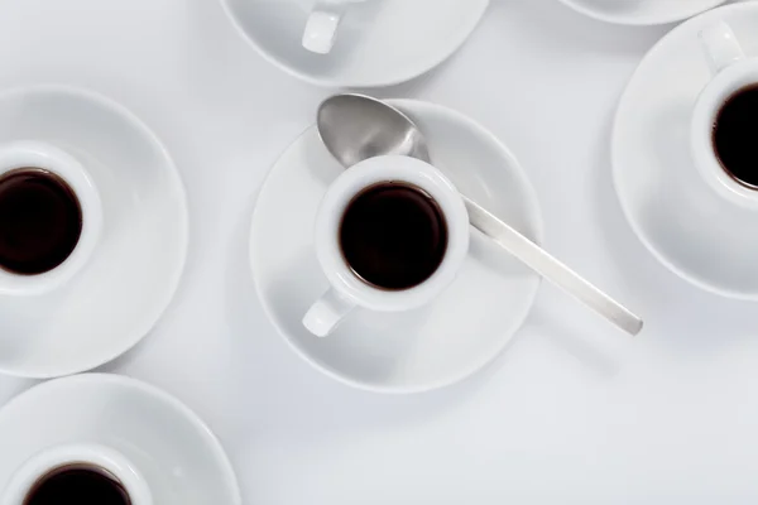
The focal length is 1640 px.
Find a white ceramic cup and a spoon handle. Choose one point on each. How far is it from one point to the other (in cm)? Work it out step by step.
White ceramic cup: at (340, 269), depth ~ 58.9 cm
Spoon handle: at (551, 268), depth ~ 60.5 cm
Gap across the image ~ 7.8 cm
Depth gap = 60.5 - 58.9 = 1.6 cm
Straight-line distance = sqrt(gap across the image**2 + depth gap**2) = sqrt(7.8**2 + 1.6**2) = 8.0 cm
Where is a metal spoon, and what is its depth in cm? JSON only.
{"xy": [403, 138], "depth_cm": 60.9}
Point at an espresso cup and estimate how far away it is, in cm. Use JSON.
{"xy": [378, 259], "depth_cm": 60.5}
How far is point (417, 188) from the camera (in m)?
0.597
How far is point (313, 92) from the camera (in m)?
0.632
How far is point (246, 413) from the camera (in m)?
0.633
